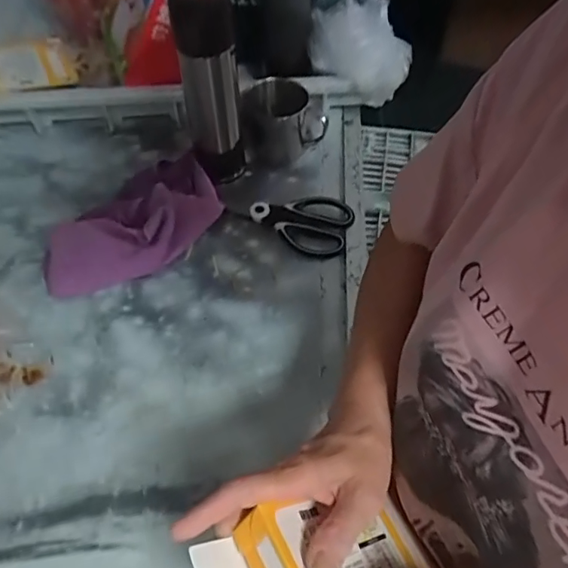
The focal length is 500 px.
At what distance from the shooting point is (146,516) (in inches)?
16.54

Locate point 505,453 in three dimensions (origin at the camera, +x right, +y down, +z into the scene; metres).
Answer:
(0.120, 0.092, 0.268)

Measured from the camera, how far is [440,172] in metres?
0.352

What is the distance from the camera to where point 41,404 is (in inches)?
18.94

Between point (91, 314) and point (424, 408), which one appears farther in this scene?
point (91, 314)

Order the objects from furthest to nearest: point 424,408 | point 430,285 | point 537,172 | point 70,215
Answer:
1. point 70,215
2. point 430,285
3. point 424,408
4. point 537,172

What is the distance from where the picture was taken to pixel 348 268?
22.45 inches

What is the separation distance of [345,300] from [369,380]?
186 millimetres

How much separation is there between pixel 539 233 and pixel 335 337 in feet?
0.952

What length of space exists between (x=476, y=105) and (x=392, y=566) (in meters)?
0.300

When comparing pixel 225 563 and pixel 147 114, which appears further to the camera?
pixel 147 114

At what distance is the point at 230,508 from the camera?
296 mm

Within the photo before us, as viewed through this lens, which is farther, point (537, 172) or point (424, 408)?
point (424, 408)

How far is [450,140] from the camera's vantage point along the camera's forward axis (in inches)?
13.27

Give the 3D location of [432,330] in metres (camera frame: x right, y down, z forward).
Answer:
(0.092, 0.029, 0.308)

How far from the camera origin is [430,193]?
1.199 feet

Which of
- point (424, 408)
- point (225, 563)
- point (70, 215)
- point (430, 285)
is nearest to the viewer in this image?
point (225, 563)

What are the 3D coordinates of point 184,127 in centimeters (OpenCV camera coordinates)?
(-14.8, -23.1, 73.4)

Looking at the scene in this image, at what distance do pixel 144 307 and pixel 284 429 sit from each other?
20.6cm

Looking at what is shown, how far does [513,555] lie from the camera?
0.847 feet

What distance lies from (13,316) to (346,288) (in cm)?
36.1

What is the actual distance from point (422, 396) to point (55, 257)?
457 mm

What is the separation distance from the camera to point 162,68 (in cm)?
66.7
